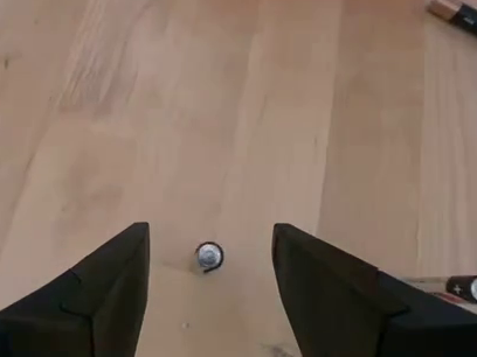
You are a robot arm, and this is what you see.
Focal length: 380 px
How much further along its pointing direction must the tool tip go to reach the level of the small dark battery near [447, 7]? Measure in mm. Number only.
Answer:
135
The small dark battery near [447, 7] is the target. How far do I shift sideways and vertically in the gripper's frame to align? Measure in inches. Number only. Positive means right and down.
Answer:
(+5.4, -2.8)
